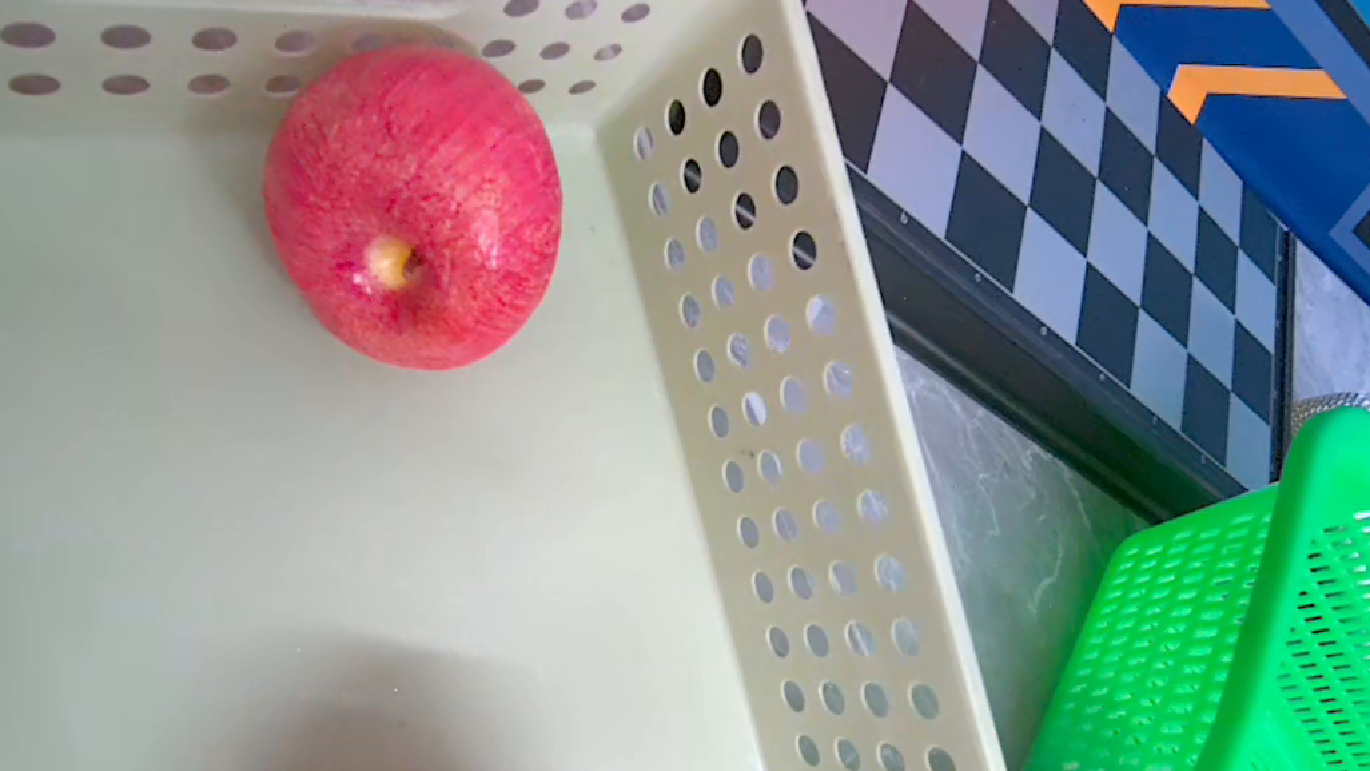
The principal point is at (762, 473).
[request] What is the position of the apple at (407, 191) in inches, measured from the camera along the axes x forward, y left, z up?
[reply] (6.8, 2.5, 2.0)
